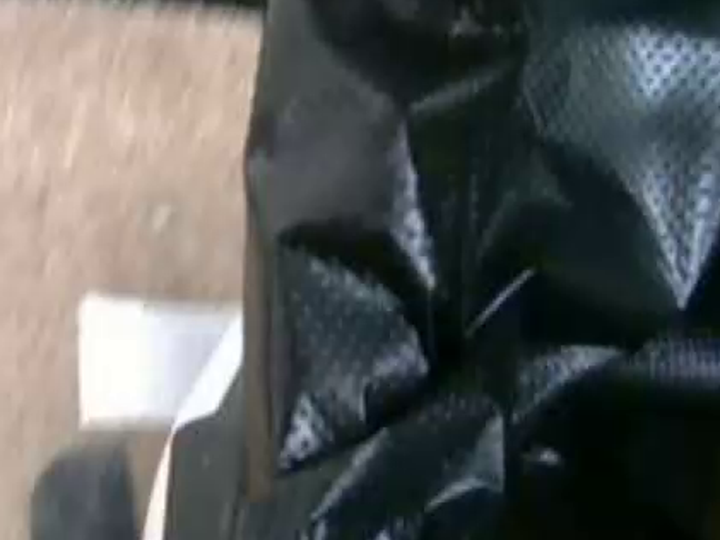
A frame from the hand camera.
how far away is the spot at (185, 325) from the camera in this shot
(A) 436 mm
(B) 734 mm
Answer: A
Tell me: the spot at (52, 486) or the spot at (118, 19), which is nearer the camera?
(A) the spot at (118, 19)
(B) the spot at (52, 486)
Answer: B
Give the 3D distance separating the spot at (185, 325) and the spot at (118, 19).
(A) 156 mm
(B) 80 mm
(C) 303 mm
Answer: A
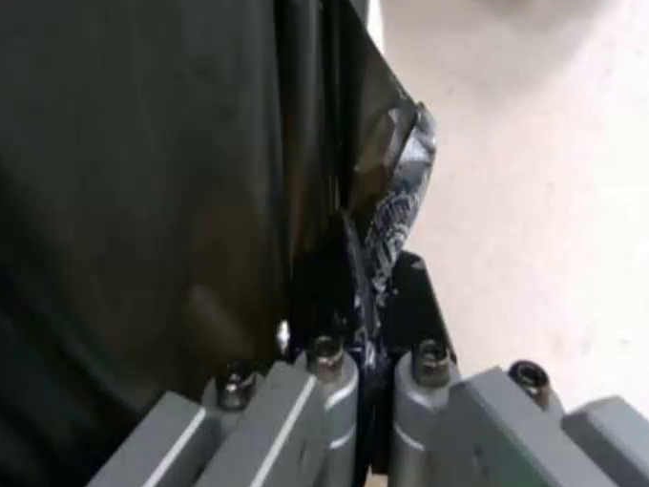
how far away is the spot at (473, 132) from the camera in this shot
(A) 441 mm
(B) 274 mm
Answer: A
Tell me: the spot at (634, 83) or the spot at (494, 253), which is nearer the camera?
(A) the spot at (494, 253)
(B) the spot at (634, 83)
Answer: B
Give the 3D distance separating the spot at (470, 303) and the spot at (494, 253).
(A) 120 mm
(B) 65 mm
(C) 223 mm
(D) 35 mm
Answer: B
